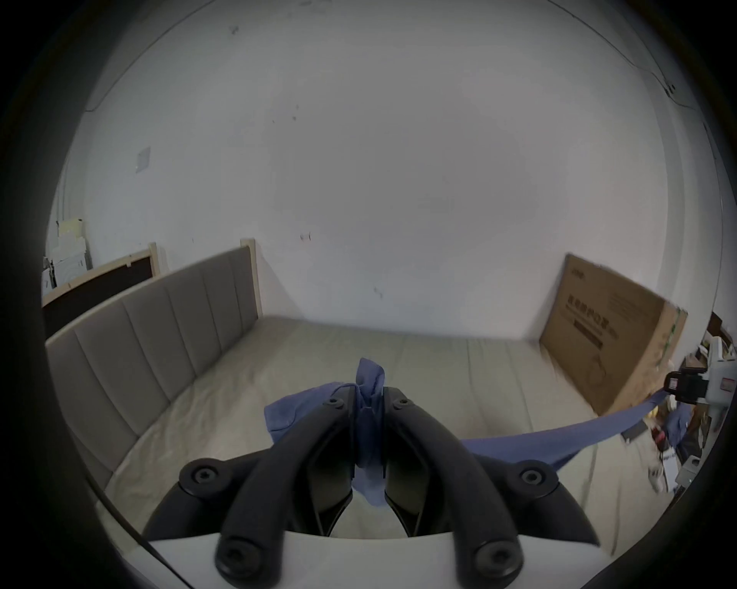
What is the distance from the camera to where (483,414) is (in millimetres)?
528

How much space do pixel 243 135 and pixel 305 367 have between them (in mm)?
1054

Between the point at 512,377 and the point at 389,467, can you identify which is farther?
the point at 512,377

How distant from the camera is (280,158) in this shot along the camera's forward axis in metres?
0.760

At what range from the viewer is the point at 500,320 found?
36.70 inches

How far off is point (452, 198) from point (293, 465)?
905 millimetres

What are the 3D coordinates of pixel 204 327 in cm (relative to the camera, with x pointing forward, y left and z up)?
(60.8, 56.9, -11.1)

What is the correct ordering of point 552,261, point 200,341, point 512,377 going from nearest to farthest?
point 200,341 → point 512,377 → point 552,261

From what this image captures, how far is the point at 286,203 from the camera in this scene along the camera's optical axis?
83.3 centimetres

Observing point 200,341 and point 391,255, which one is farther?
point 391,255

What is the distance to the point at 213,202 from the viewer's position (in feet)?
2.780

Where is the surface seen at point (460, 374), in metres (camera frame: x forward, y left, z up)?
(0.706, -0.326, -0.284)

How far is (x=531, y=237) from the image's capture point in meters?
0.770

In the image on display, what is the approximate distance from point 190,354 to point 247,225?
62.2 centimetres

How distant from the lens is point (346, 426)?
0.076 metres

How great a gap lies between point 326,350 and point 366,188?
0.644 meters

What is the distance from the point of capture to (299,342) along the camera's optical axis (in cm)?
83.1

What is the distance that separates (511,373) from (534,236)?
23.56 inches

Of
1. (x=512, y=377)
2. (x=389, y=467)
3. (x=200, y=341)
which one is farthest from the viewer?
(x=512, y=377)

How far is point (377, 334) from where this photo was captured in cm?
93.9

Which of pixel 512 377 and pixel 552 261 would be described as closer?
pixel 512 377

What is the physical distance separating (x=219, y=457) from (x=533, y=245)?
1.323 m

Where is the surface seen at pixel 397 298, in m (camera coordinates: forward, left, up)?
(0.942, -0.122, -0.014)
